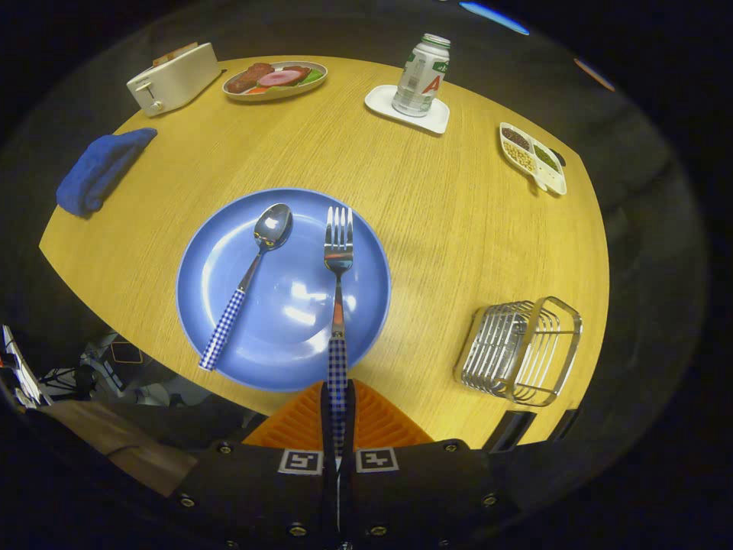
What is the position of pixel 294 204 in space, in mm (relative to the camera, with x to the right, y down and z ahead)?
(-73, -85, 242)

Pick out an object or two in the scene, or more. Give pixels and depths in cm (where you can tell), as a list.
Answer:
- blue plate [212,298]: 21.1 cm
- fork [338,291]
- blue cloth [101,169]
- white toaster [172,78]
- wire cutlery holder [521,351]
- divided snack tray [532,158]

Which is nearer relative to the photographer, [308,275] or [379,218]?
[308,275]

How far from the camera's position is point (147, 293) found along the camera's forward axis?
210mm

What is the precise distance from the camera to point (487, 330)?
222 mm

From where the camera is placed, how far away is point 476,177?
0.318 metres

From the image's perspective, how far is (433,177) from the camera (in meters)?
0.303

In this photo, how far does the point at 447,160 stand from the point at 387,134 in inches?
3.78

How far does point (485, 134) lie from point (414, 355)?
44.6cm

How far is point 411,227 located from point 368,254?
0.248 feet

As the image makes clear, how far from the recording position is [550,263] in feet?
0.992

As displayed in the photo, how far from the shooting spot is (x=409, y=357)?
238 mm

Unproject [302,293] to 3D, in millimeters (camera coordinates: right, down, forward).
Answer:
(-61, 20, 232)

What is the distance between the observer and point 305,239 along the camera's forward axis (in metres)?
0.246

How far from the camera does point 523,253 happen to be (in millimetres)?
296

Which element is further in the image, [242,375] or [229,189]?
[229,189]

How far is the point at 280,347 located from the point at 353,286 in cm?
9.5
